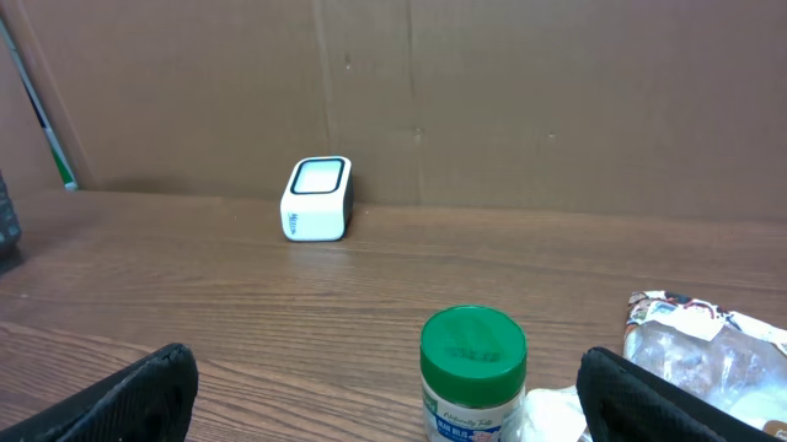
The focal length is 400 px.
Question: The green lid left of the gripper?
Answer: Nope

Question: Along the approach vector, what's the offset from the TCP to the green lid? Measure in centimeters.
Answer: 11.7

